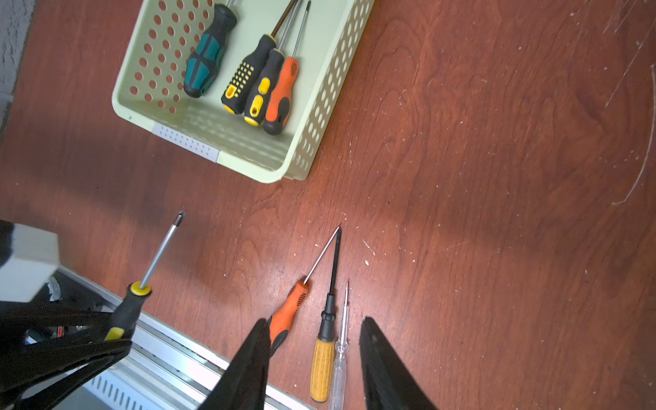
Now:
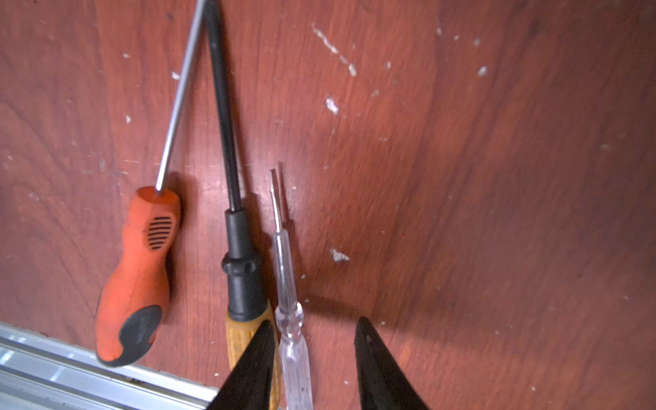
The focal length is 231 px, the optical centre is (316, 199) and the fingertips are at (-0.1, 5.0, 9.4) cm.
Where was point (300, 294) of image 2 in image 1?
[347, 337]
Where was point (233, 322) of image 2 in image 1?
[320, 341]
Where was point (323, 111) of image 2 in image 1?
[363, 264]
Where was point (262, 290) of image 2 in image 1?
[333, 330]
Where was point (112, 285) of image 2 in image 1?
[277, 316]
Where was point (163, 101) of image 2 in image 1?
[309, 251]
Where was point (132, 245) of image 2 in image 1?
[291, 301]
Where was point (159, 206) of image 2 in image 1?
[304, 288]
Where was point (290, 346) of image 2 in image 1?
[339, 362]
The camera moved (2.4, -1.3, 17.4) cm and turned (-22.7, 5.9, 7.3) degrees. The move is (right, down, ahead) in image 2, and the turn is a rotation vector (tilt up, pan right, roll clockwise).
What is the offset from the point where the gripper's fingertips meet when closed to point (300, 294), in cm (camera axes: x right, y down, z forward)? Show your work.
In image 1: (347, 337)
Lens distortion: small, but non-square pixels can throw off triangulation
Estimated depth ~ 10.7 cm
Right of the camera ~ -0.7 cm
Down from the camera ~ 4.1 cm
Offset = (right, down, depth) - fingertips = (-0.7, 4.1, 10.7) - (-0.1, 5.0, 9.4) = (-0.6, -0.9, 1.3) cm
Would closing now pinch that exact spot? no
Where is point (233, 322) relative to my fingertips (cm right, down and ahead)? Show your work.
In image 1: (320, 341)
Lens distortion: small, but non-square pixels can throw off triangulation
Estimated depth ~ 9.5 cm
Right of the camera ~ -3.4 cm
Down from the camera ~ 4.7 cm
Offset = (right, down, depth) - fingertips = (-3.4, 4.7, 9.5) - (-0.1, 5.0, 9.4) = (-3.3, -0.3, 0.1) cm
Would closing now pinch that exact spot? maybe
